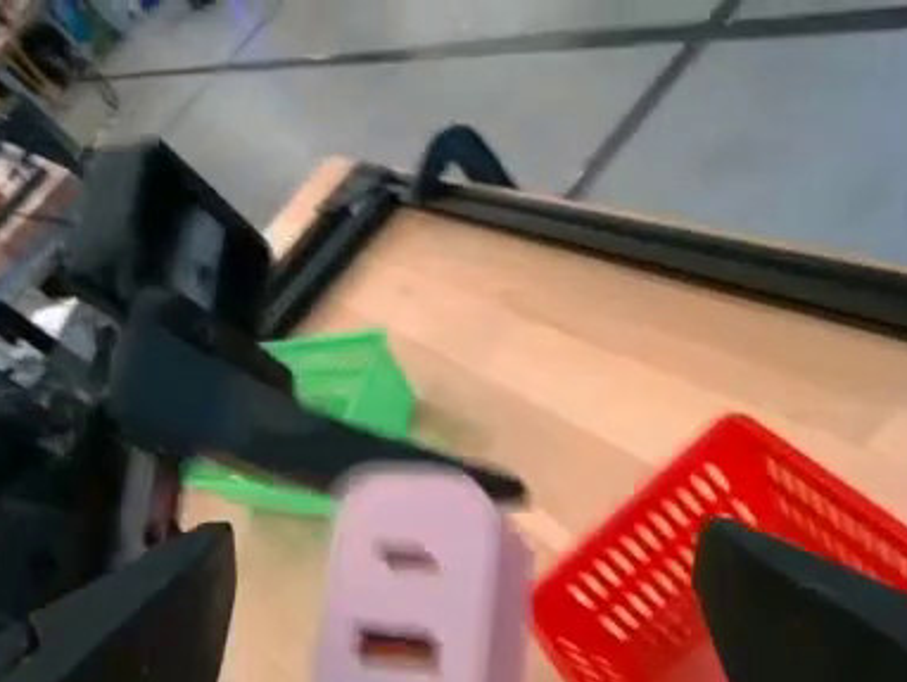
[request] Is the red basket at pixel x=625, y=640 leftward or rightward of the gripper?
[reply] Right
[request] Tell me the horizontal and vertical moves to align the end effector with the small white charger block. [cm]
[reply] Left by 0.6 centimetres; down by 0.7 centimetres
[request] How far is the red basket beyond where the jaws currently end, along the gripper axis in cm?
[reply] 16.6 centimetres
